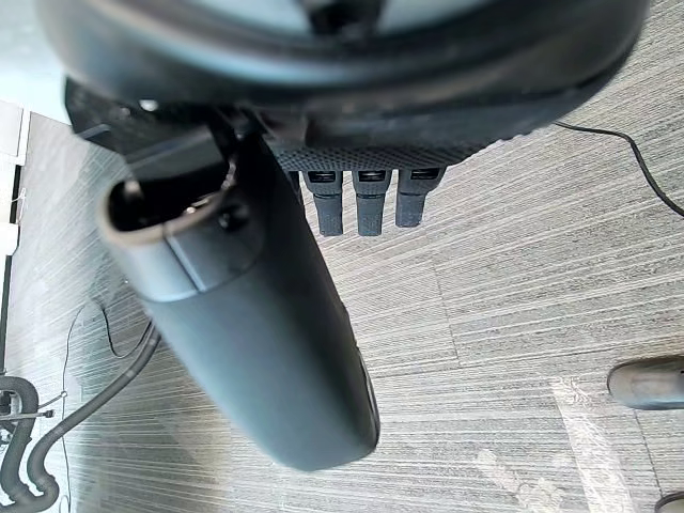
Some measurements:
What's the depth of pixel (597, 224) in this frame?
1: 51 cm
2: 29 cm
1
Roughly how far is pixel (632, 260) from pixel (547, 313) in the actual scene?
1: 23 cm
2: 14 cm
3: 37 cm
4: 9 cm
2
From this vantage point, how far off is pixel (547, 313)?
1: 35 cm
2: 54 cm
2
